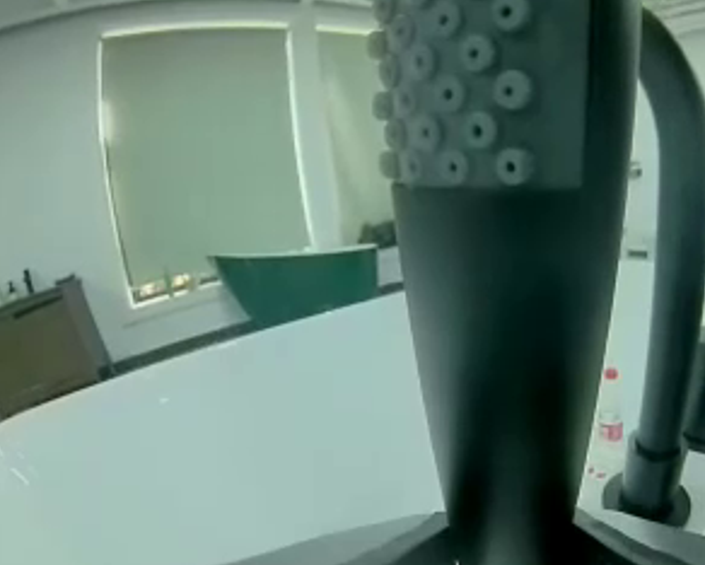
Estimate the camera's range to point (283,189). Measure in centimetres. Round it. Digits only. 346
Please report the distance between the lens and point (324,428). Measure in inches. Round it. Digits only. 29
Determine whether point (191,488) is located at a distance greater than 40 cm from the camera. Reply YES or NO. YES
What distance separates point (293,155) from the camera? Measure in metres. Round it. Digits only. 3.45
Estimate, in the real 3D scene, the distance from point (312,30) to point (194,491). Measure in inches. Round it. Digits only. 147
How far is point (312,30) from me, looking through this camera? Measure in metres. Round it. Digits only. 3.23
